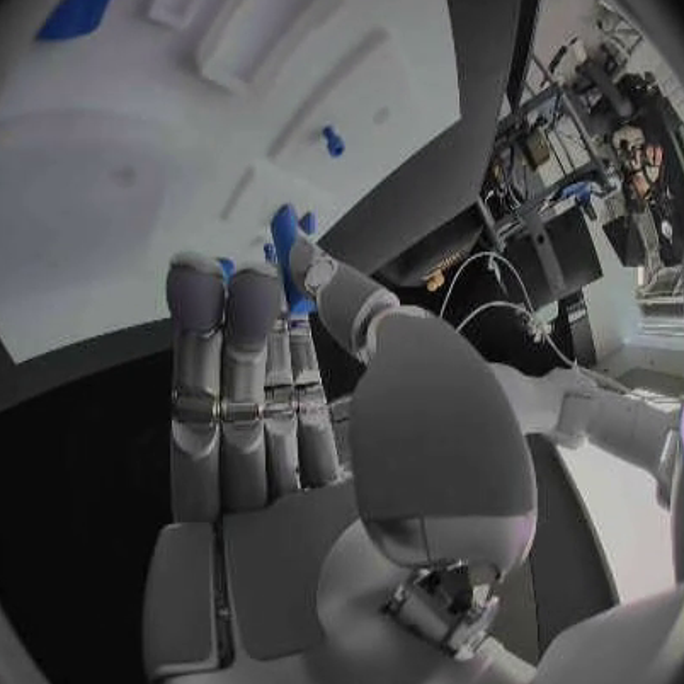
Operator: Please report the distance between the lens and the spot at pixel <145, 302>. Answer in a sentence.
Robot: I'd say 20.4 centimeters.
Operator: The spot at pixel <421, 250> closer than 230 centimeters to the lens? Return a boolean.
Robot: True
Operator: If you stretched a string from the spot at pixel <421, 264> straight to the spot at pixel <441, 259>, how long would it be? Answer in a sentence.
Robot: That's roughly 13.8 centimeters.
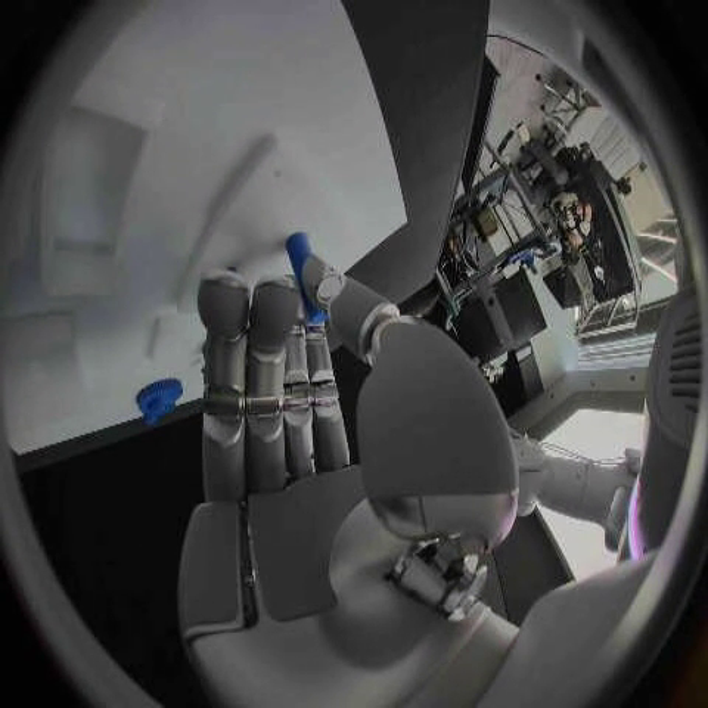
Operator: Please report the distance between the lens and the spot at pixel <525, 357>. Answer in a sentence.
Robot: I'd say 229.8 centimeters.
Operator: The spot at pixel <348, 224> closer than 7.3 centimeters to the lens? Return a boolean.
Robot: False
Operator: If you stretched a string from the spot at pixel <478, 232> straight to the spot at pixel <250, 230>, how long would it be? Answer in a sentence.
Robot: That's roughly 122.6 centimeters.
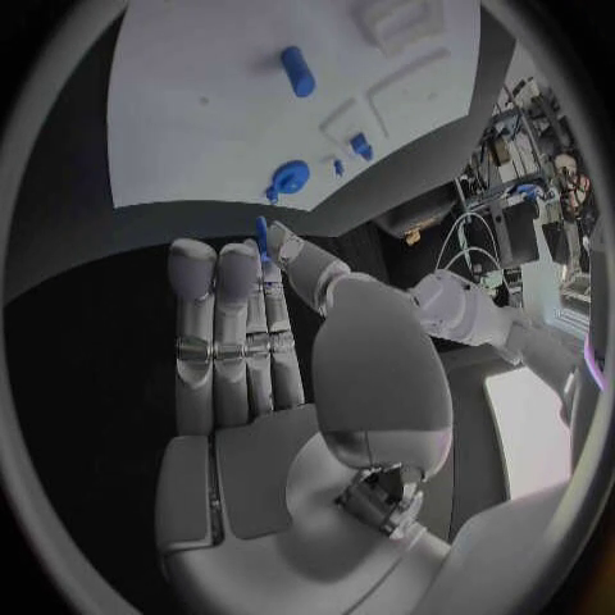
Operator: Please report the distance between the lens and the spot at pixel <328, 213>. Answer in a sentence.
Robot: I'd say 49.4 centimeters.
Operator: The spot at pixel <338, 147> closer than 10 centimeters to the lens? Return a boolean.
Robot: False
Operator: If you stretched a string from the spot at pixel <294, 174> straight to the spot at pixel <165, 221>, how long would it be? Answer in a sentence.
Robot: That's roughly 21.6 centimeters.
